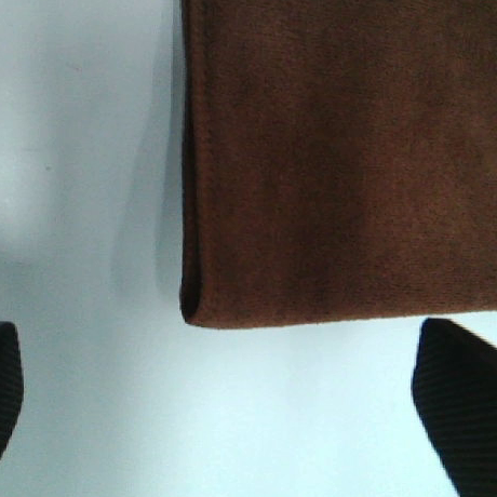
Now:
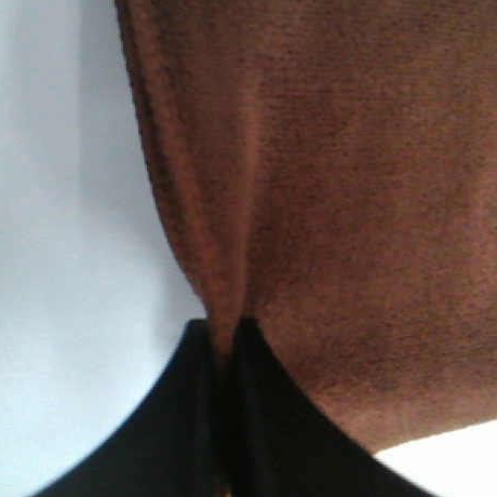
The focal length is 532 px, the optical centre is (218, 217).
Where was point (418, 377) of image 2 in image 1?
out of view
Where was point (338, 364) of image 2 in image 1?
out of view
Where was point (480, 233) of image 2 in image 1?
out of view
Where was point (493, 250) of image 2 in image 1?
out of view
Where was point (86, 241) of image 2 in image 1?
out of view
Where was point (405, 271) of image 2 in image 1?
out of view
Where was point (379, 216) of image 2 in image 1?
out of view
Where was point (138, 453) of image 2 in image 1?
on the gripper
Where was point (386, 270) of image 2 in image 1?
out of view
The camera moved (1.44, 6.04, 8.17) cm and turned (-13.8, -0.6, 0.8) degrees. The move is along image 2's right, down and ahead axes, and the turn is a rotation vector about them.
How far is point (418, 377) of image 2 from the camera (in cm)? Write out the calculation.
Same point in image 1: out of view, so can't triangulate
Depth by eye ≈ 15.3 cm
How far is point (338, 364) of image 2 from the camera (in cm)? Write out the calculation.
Same point in image 1: out of view, so can't triangulate
Depth by eye ≈ 14.5 cm
